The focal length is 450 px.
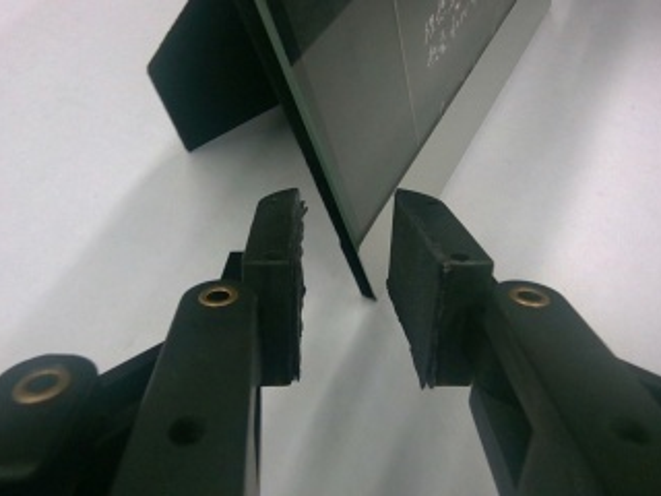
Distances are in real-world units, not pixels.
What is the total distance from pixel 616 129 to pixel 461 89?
6.6 centimetres

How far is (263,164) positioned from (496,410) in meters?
0.124

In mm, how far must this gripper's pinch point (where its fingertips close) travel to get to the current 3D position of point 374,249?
35

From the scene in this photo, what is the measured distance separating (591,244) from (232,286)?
4.78 inches

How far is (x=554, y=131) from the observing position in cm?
16.7

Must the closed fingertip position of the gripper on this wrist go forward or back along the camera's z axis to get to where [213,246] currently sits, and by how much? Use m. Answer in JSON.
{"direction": "forward", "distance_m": 0.045}

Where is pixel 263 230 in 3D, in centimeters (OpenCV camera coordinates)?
(-1.3, -0.3, 8.6)

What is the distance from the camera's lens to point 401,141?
0.111m

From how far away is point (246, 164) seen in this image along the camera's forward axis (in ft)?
0.557

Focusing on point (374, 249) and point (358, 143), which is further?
point (374, 249)

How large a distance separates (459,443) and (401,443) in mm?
15

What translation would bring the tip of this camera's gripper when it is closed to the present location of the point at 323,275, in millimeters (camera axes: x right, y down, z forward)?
(-4, 14, 38)

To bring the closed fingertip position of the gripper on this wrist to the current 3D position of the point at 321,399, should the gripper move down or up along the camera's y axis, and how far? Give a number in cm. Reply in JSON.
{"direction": "down", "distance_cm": 4.8}

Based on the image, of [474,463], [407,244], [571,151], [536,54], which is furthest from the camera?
[536,54]

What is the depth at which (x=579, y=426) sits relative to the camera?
0.169 feet

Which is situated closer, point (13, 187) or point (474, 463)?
point (474, 463)

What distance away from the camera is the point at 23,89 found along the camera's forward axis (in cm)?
19.9

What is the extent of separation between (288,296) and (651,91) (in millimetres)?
175

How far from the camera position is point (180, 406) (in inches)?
2.13

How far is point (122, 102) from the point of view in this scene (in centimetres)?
19.1

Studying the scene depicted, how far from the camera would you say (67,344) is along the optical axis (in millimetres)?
140

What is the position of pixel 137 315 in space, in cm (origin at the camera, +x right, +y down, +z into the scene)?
(-6.3, 2.2, 14.3)

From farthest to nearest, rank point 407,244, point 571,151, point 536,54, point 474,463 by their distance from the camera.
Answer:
point 536,54 > point 571,151 > point 474,463 > point 407,244

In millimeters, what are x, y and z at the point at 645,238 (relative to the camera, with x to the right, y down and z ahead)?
(100, -3, 145)

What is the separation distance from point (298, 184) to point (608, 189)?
106 mm

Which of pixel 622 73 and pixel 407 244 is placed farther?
pixel 622 73

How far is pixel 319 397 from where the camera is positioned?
0.127 m
